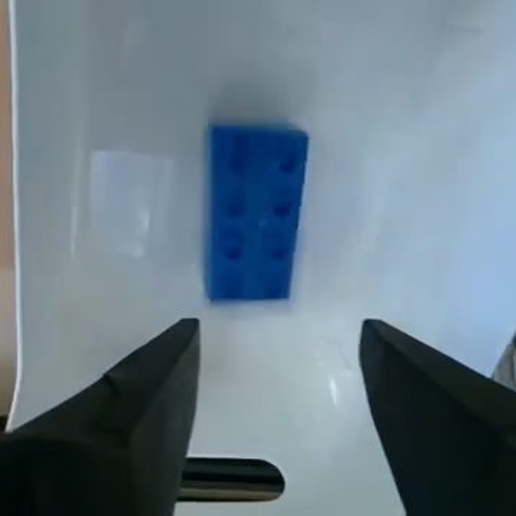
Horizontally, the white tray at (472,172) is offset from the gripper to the right.
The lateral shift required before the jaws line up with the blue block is 0.7 centimetres to the left.
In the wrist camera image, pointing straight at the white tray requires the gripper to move up.
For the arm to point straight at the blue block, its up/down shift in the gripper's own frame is 1.4 centimetres up.
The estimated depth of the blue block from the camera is 17.0 centimetres.
